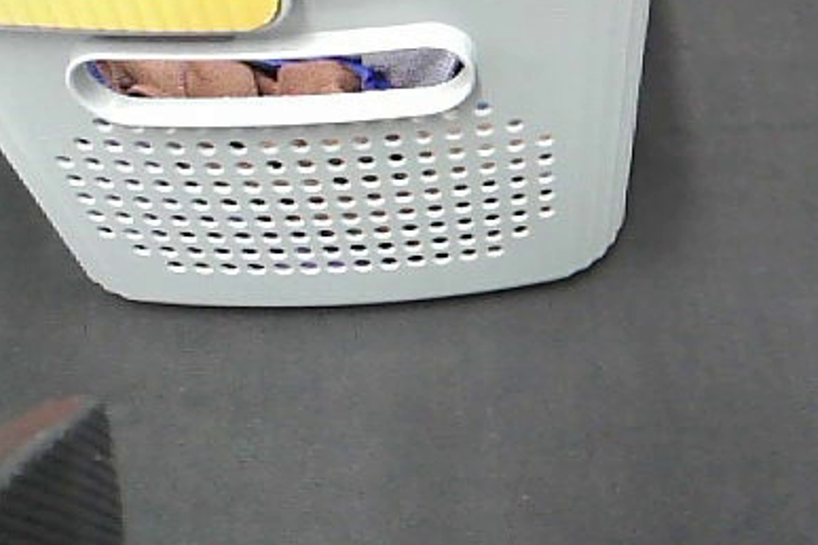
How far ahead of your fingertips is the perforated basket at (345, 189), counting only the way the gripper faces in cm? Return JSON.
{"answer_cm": 23.8}
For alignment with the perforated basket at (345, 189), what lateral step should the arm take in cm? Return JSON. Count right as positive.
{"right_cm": -6.1}
